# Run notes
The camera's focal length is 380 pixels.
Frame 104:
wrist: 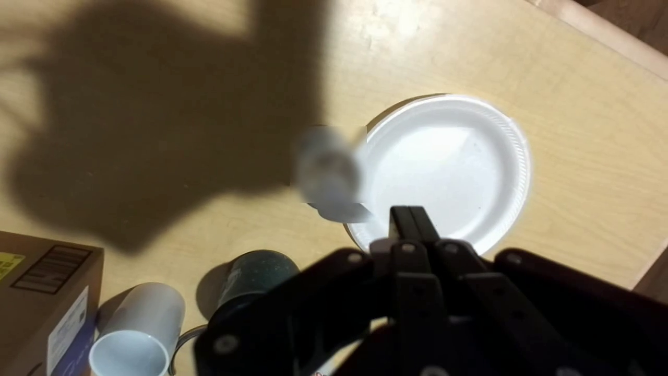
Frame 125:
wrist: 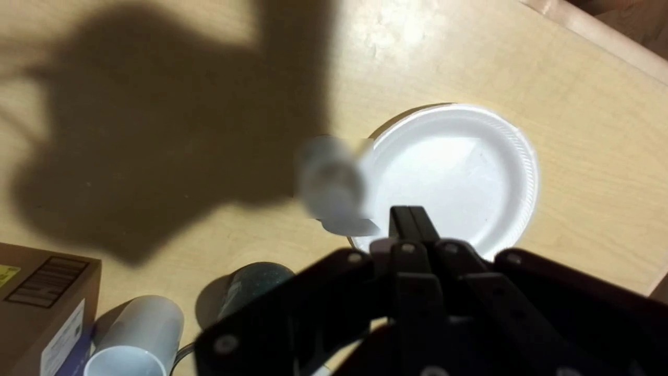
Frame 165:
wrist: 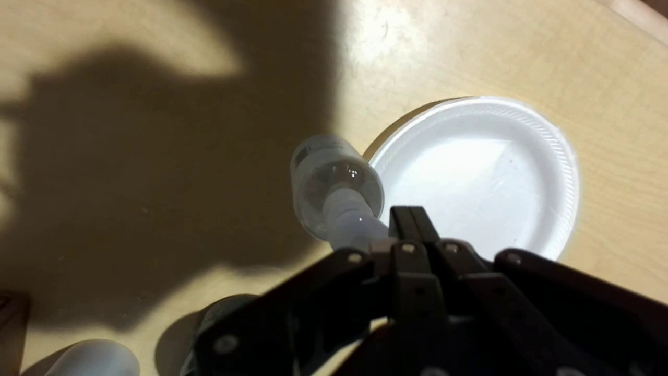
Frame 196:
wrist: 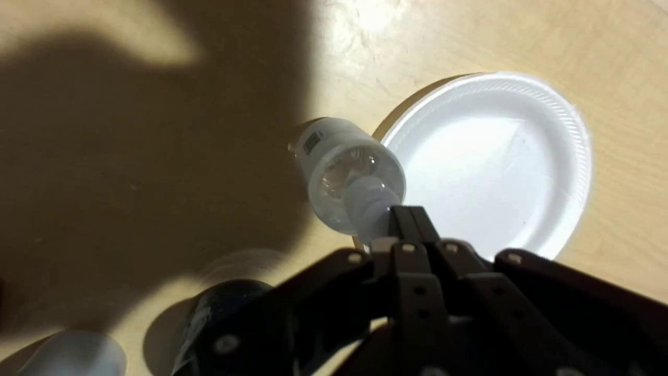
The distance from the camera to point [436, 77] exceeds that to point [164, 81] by 1.6 in.
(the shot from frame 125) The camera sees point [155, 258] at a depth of 16.9 in.
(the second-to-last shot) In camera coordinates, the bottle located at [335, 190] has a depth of 8.9 in.
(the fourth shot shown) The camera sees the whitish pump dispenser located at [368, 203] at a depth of 7.4 in.
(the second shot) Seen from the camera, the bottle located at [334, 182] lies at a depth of 12.2 in.
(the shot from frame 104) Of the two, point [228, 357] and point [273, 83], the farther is point [273, 83].
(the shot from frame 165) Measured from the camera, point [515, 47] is 12.8 in away.
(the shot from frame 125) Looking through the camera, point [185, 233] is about 16.6 in away.
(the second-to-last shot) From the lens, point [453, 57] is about 12.6 in away.
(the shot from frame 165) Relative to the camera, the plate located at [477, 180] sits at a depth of 13.9 in.
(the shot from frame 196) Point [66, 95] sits 10.2 in from the camera.
